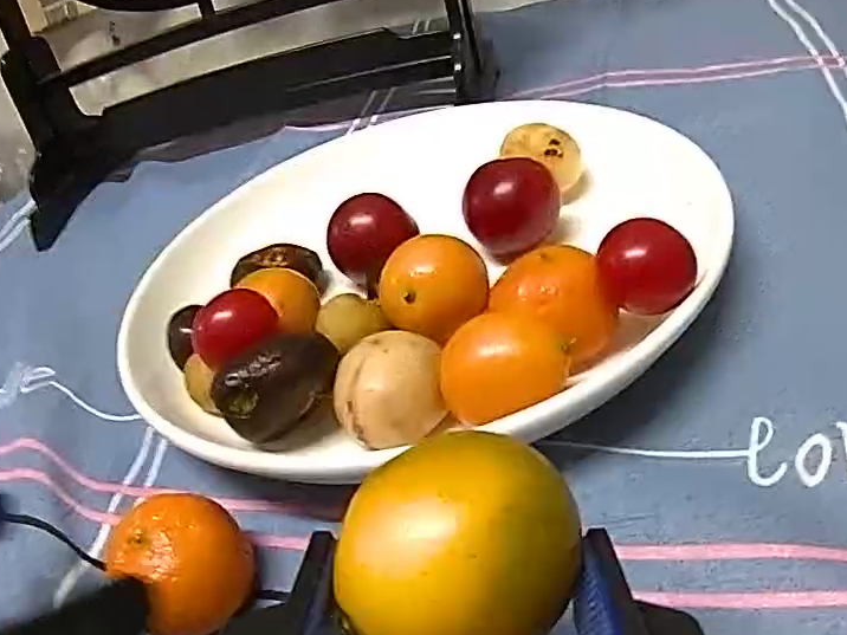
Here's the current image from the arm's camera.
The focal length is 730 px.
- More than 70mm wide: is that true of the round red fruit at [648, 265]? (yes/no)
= No
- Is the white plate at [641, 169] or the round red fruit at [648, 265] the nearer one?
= round red fruit
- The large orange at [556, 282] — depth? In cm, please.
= 22.8
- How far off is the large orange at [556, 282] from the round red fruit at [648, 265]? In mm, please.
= 31
